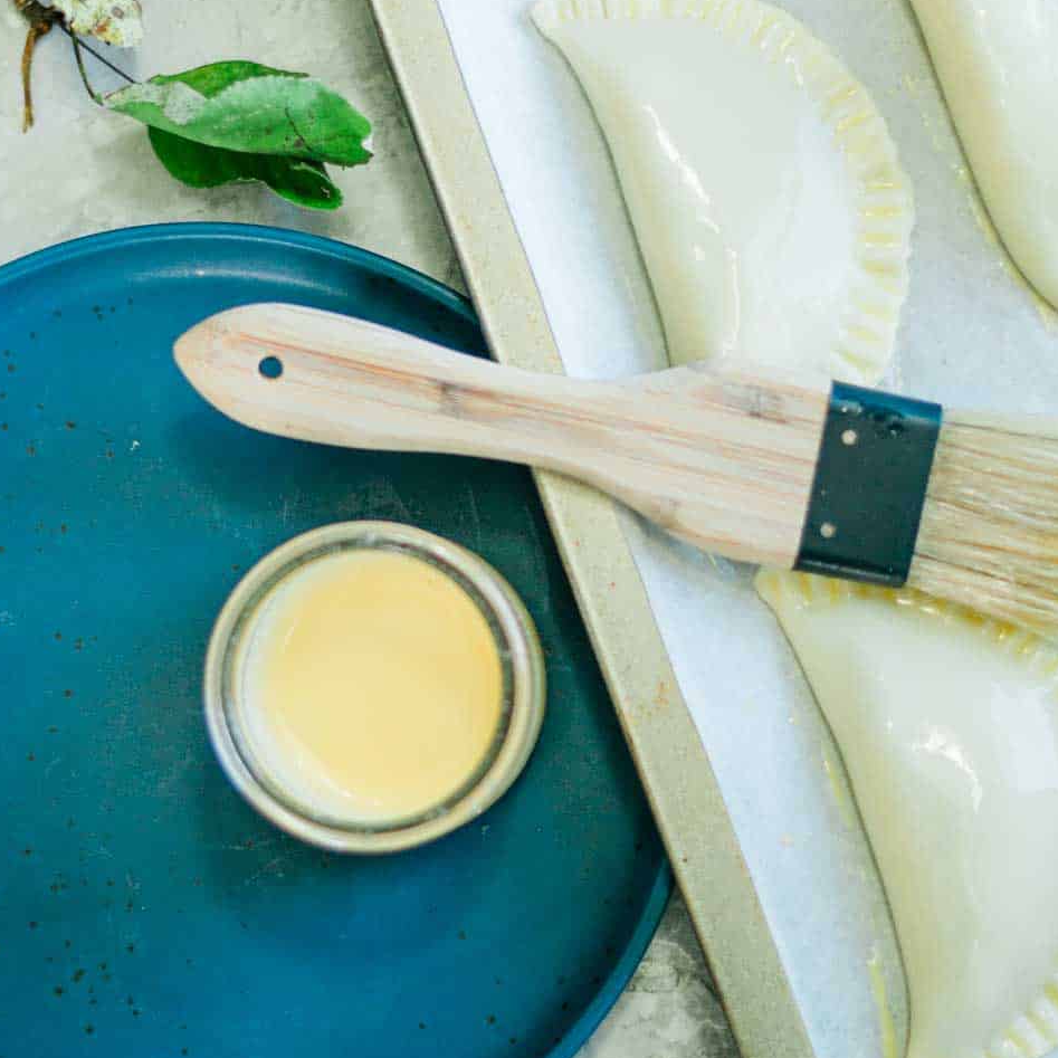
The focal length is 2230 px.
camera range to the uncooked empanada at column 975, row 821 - 53.5 cm.
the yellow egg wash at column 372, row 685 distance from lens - 55.3 cm.
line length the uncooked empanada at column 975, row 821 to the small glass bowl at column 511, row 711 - 11.5 cm.
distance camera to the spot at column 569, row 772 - 56.1 cm.
